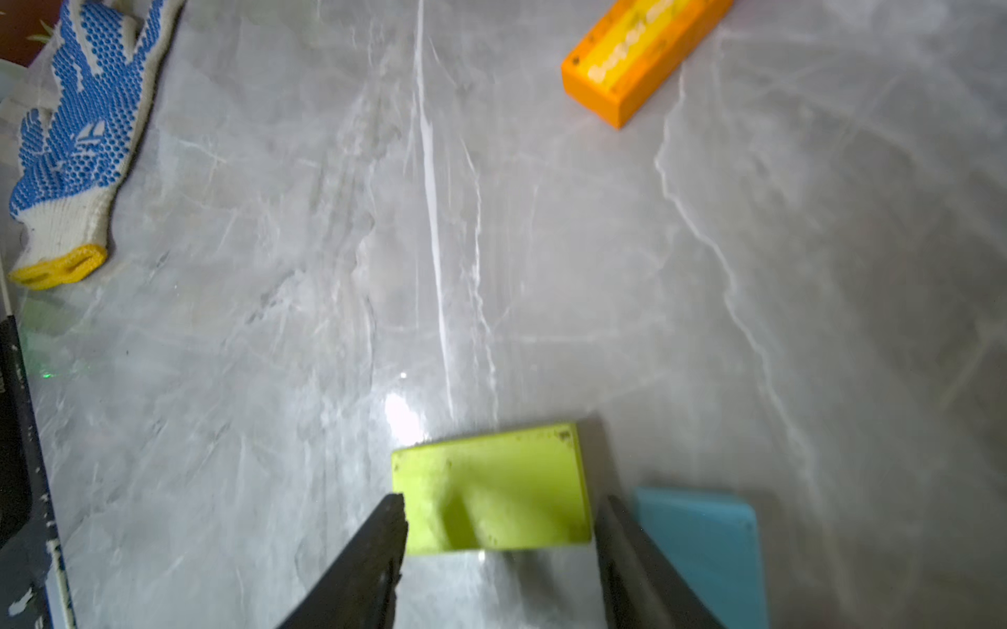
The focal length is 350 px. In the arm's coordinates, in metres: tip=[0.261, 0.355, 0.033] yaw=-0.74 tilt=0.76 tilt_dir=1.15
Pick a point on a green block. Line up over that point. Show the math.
Green block: pixel (490, 491)
Going straight down, the gripper lands at: (511, 507)
Error right in the image ~ -0.006 m
Error up in the image ~ 0.004 m
Image right, in the arm's axes = (cos(yaw), sin(yaw)) = (cos(-0.74), sin(-0.74)) = (0.738, -0.674)
Image up, in the arm's axes = (-sin(yaw), cos(yaw)) = (0.674, 0.738)
Move = error right * image right + error up * image up = -0.006 * (0.738, -0.674) + 0.004 * (0.674, 0.738) = (-0.002, 0.007) m
Goal = tip + move = (0.261, 0.355) + (-0.002, 0.007) = (0.259, 0.362) m
Length of the move = sqrt((-0.002)**2 + 0.007**2) = 0.007 m
Lined up before moving (within 0.02 m)? 0.007 < 0.02, so yes
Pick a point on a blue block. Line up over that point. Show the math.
Blue block: pixel (703, 540)
Going straight down, the gripper lands at: (511, 507)
Error right in the image ~ 0.051 m
Error up in the image ~ -0.004 m
Image right, in the arm's axes = (cos(yaw), sin(yaw)) = (cos(-0.74), sin(-0.74)) = (0.738, -0.674)
Image up, in the arm's axes = (-sin(yaw), cos(yaw)) = (0.674, 0.738)
Move = error right * image right + error up * image up = 0.051 * (0.738, -0.674) + (-0.004) * (0.674, 0.738) = (0.035, -0.037) m
Goal = tip + move = (0.261, 0.355) + (0.035, -0.037) = (0.296, 0.318) m
Length of the move = sqrt(0.035**2 + (-0.037)**2) = 0.051 m
Lined up before moving (within 0.02 m)? 0.051 >= 0.02, so no
